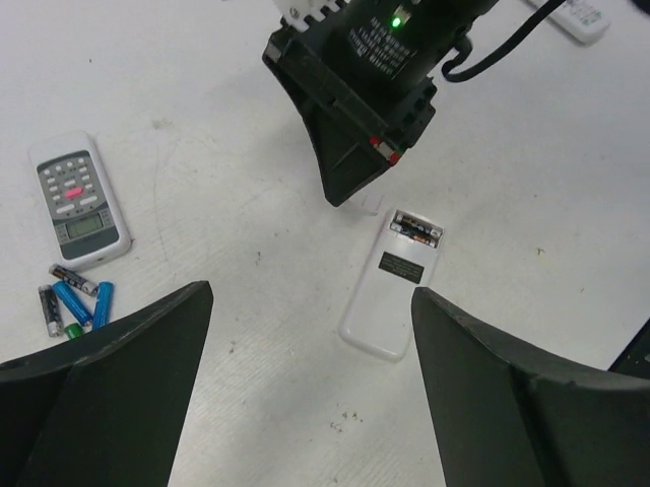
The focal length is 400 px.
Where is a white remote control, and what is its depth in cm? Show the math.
Position in the image: (91, 232)
Opposite edges: (48, 210), (109, 190)
Span in the image = √((109 - 48)² + (210 - 190)²) = 64 px
Physical span ≈ 5.1 cm
Distance = focal length · physical span / span in the image = 400 · 5.1 / 64 = 31.9 cm
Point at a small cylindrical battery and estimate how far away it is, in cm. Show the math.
Position in the image: (71, 278)
Opposite edges: (51, 267), (97, 292)
Span in the image = √((97 - 51)² + (292 - 267)²) = 52 px
Physical span ≈ 4.4 cm
Distance = focal length · physical span / span in the image = 400 · 4.4 / 52 = 33.8 cm
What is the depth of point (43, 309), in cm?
30.8
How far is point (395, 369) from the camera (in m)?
0.321
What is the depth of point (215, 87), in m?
0.419
